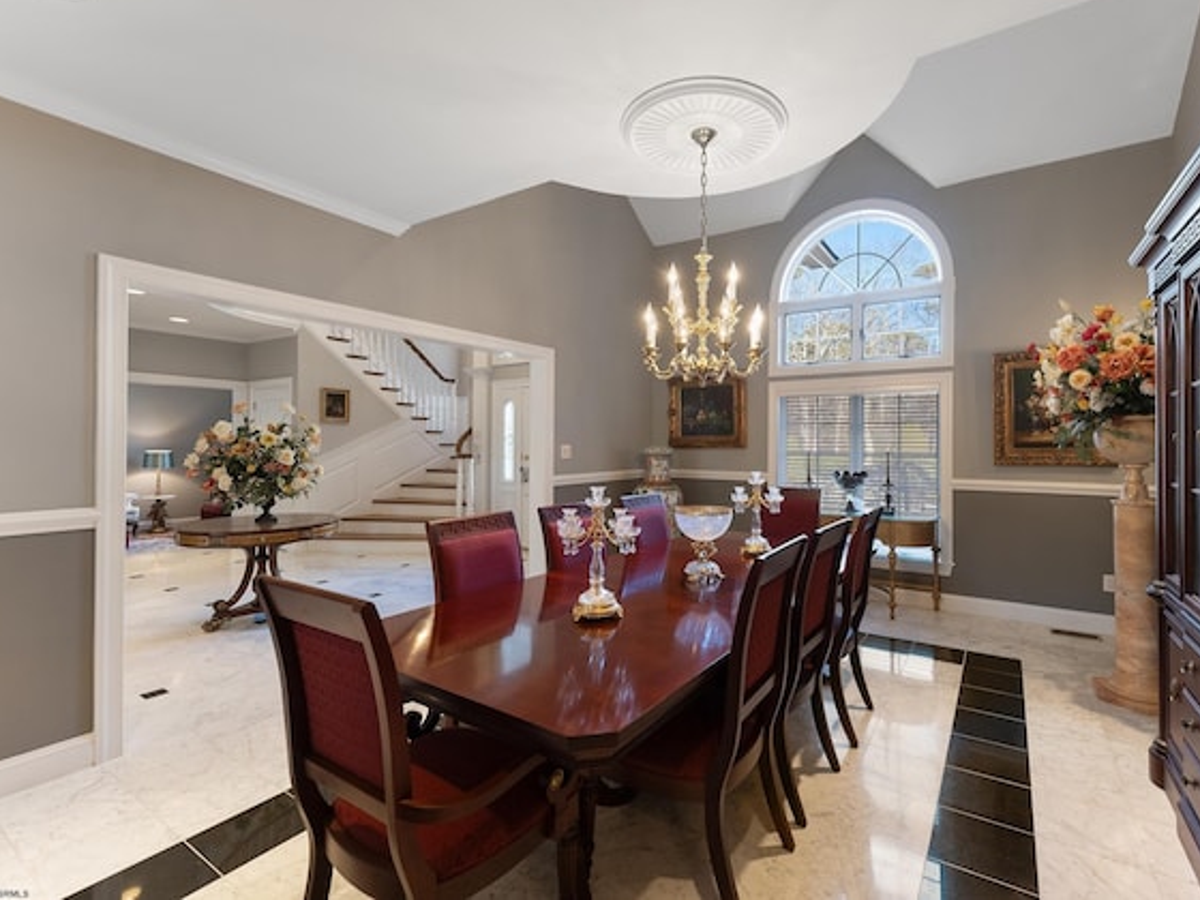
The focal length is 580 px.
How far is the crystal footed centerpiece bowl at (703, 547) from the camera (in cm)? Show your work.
Endpoints: (703, 505), (703, 585)
Physical span ≈ 33.5 cm
Apparent span = 585 - 505 = 80 px
Depth = focal length × physical span / apparent span = 580 × 33.5 / 80 = 242.9 cm
